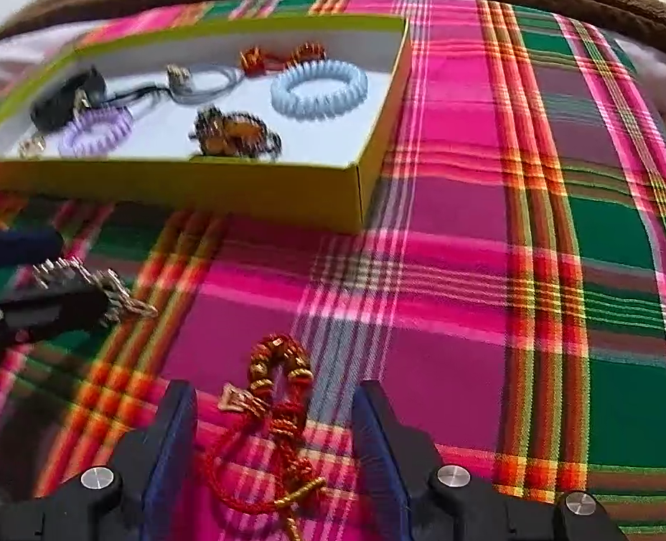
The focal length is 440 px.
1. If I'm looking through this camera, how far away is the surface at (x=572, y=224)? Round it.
roughly 16 cm
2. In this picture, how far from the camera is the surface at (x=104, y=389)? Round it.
roughly 14 cm
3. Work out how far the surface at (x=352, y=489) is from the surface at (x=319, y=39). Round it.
roughly 25 cm
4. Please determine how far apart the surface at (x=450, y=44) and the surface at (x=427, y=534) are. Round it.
roughly 29 cm
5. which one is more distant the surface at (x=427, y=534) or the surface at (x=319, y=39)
the surface at (x=319, y=39)
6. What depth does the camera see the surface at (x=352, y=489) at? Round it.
roughly 11 cm
